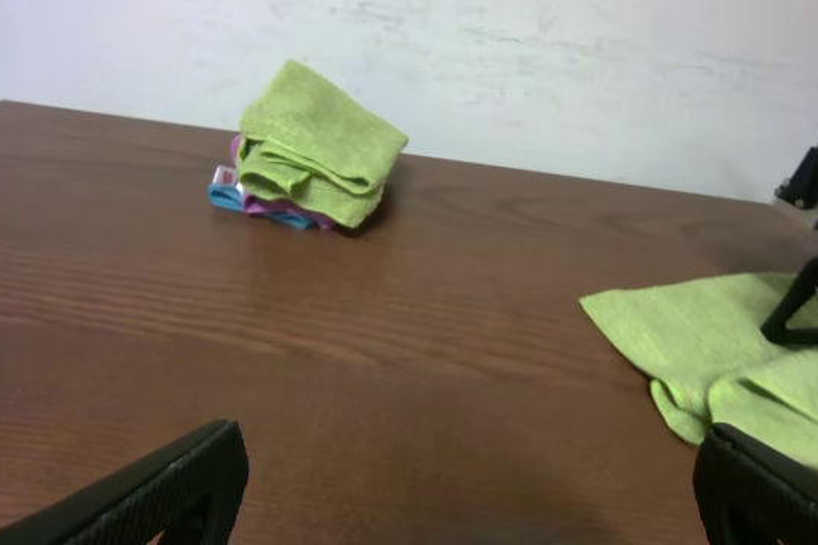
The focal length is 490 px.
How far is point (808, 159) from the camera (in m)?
0.347
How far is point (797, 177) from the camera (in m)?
0.350
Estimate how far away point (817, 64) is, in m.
0.559
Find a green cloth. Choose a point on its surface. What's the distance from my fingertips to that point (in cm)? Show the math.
Where the fingertips would meet: pixel (461, 447), depth ~ 9.5 cm
Green cloth: pixel (320, 150), depth ~ 40.6 cm
Ahead = object depth - fingertip depth = 40.6 - 9.5 = 31.1 cm
Right of the fingertips ~ -12.0 cm
Down from the fingertips ~ -13.5 cm
Total distance = sqrt(ahead**2 + right**2 + down**2) = sqrt(31.1**2 + (-12.0)**2 + (-13.5)**2) = 36.0 cm
